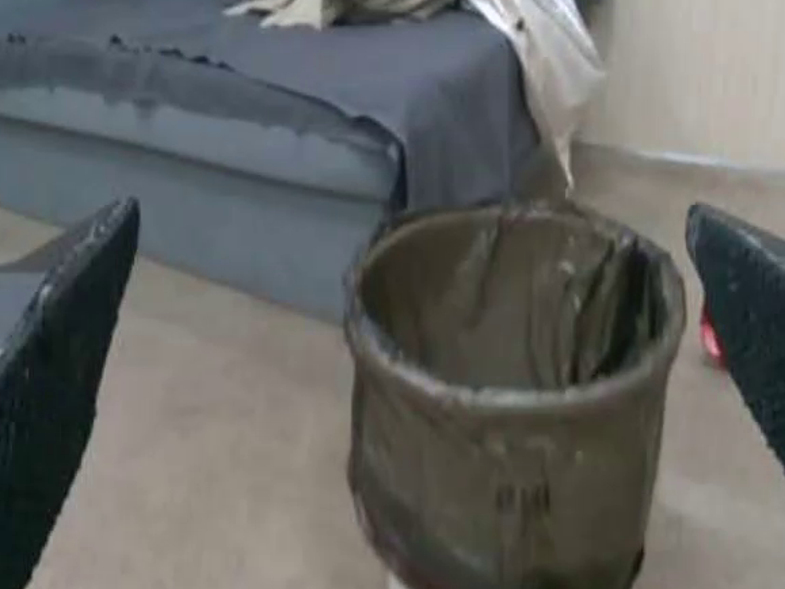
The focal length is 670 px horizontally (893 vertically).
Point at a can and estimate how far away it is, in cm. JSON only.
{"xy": [511, 420], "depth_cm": 39.6}
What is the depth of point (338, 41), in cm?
104.6
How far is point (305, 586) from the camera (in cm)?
62.8
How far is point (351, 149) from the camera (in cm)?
84.6
